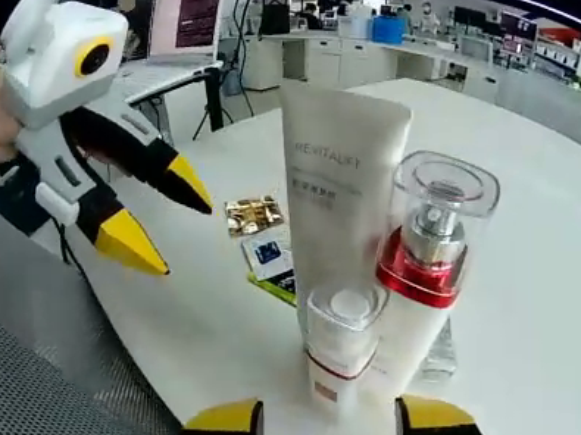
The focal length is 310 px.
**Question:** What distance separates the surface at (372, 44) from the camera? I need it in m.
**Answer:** 2.292 m

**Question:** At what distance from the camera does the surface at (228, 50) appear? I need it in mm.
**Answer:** 3483 mm

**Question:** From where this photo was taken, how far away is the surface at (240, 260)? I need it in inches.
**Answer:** 12.0 in

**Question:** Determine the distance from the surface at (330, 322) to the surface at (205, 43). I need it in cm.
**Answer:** 60.5 cm

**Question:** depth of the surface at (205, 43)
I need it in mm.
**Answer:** 534 mm

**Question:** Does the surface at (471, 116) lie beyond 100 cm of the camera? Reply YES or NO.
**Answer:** NO

